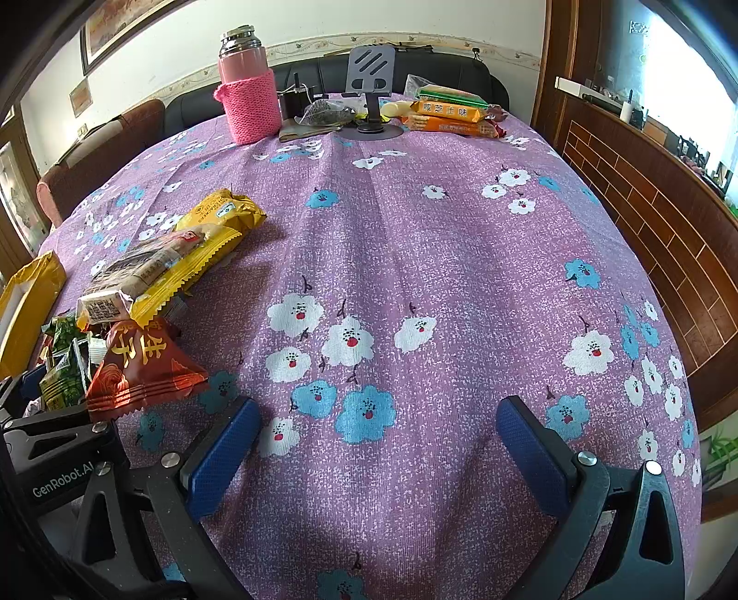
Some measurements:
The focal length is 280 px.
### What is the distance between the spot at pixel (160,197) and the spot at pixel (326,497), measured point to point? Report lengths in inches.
Best guess: 13.4 in.

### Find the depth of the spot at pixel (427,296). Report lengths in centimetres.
I'd estimate 13.6 cm.

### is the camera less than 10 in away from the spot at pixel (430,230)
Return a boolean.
True

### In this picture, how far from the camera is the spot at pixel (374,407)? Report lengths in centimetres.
Somewhere near 10.6 cm.

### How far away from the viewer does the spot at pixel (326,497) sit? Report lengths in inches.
Somewhere near 3.4 in.

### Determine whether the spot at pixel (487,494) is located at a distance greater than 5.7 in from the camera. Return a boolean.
False

